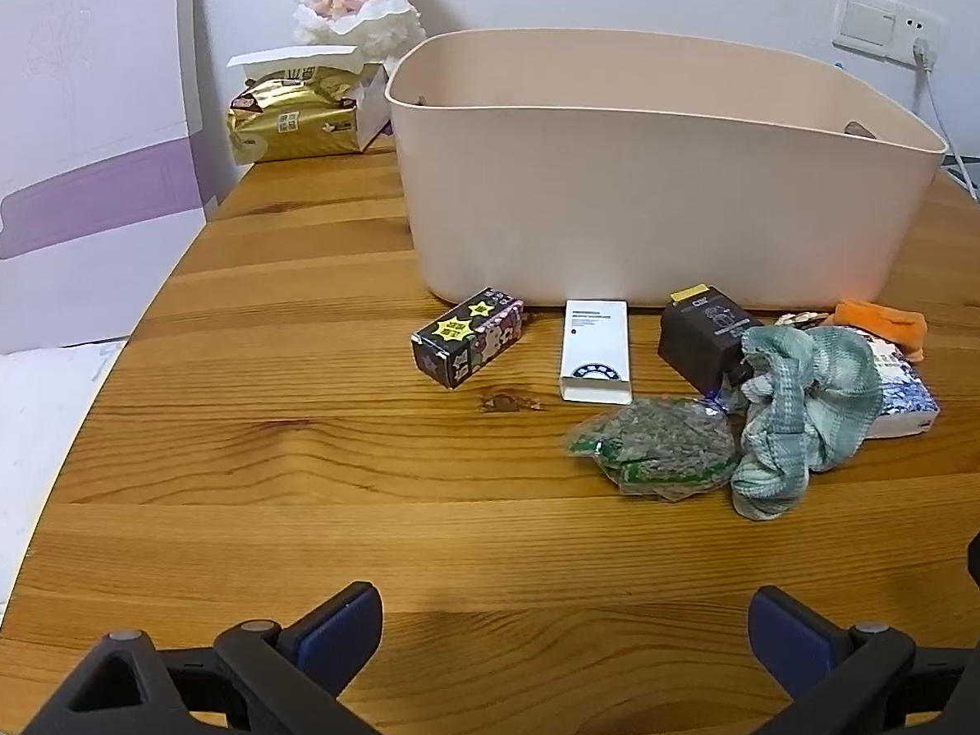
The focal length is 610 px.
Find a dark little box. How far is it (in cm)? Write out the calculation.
Location: (477, 329)
Edge pixels: (421, 370), (516, 298)
Apparent size = √((516 - 421)² + (370 - 298)²) = 119 px
Real size ≈ 5.8 cm
Depth = focal length × real size / apparent size = 610 × 5.8 / 119 = 29.7 cm
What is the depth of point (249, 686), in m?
0.074
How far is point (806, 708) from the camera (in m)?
0.071
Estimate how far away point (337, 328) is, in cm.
31.9
